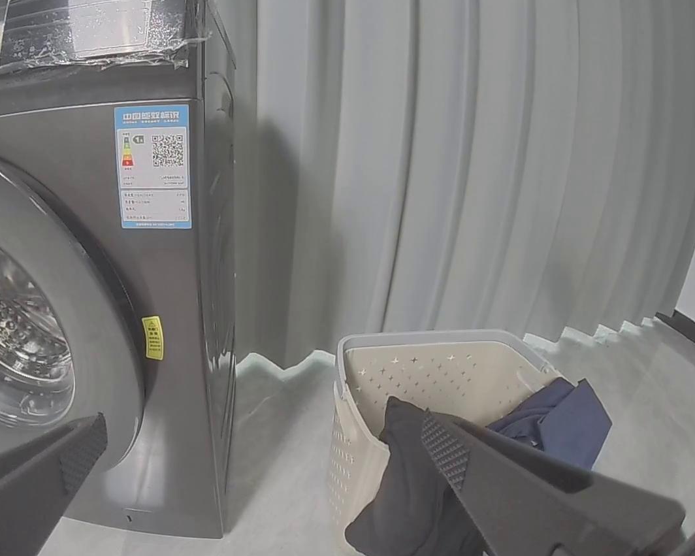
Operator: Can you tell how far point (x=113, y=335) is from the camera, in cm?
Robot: 25.8 cm
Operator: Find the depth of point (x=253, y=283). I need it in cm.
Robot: 92.5 cm
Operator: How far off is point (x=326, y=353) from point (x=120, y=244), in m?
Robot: 0.906 m
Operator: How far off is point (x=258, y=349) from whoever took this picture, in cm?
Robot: 101.6 cm
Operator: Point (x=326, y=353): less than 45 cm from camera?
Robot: Nope
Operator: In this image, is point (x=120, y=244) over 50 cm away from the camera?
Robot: Nope
